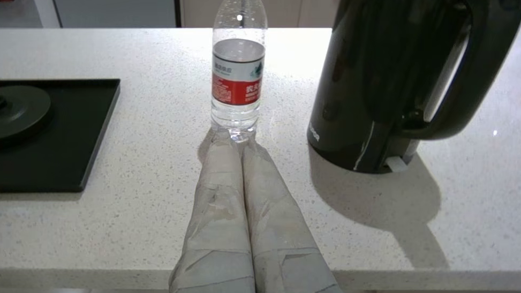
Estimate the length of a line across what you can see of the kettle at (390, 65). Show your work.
True size ≈ 15.3 cm
Edge pixels: (327, 49), (488, 90)
Apparent size = √((488 - 327)² + (90 - 49)²) = 166 px
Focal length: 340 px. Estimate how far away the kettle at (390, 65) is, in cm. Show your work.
Depth = focal length · true size / apparent size = 340 · 15.3 / 166 = 31.3 cm
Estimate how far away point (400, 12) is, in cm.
29.3
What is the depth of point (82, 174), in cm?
40.0
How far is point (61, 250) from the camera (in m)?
0.342
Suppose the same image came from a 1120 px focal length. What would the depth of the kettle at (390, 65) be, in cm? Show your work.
Depth = focal length · true size / apparent size = 1120 · 15.3 / 166 = 103.2 cm
